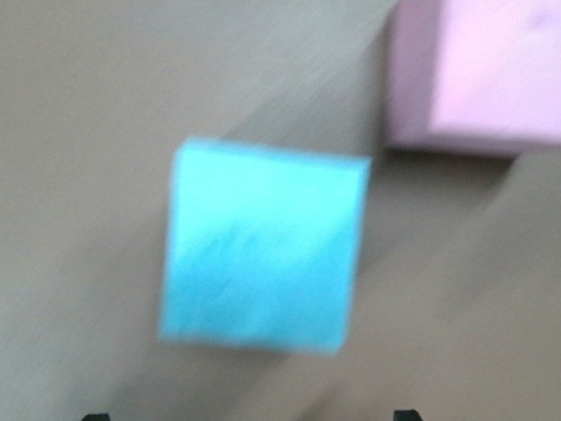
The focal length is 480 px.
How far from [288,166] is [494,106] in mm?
70

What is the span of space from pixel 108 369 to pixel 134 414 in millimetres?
24

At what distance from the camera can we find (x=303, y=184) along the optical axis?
144 mm

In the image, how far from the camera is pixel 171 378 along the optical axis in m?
0.210

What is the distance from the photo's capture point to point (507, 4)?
0.501ft

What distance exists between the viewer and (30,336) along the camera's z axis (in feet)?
0.675

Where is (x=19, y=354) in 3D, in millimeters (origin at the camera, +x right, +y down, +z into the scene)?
(-115, 63, 206)

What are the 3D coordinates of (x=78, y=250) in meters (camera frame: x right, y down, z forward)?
(-0.087, 0.017, 0.205)

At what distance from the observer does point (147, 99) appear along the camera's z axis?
20.3 cm

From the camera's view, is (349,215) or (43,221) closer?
(349,215)

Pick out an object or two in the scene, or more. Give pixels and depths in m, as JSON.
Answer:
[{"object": "blue cube", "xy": [265, 245], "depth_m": 0.145}]

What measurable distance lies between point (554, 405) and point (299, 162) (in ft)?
0.591

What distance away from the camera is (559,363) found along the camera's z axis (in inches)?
8.56

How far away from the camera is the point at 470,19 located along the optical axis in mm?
153

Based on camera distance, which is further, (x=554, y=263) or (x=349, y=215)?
(x=554, y=263)

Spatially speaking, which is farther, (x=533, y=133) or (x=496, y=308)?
(x=496, y=308)

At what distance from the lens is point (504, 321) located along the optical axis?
0.215 m

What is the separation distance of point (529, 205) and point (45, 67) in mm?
216
